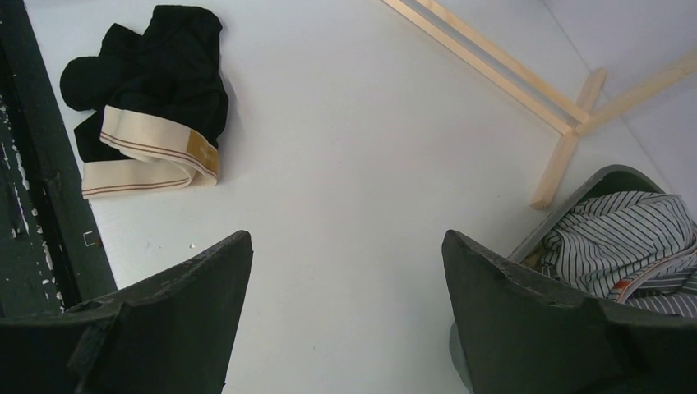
Query: How far is the grey-and-white striped cloth seen at (x=620, y=244) beyond where the jaws currently end, along the gripper axis (cm)? Spell it out.
Result: ten centimetres
Query: Measure the sideways offset of the grey-and-white striped cloth seen at (x=620, y=244) from the jaws. [cm] Spell it out.
Result: twenty-seven centimetres right
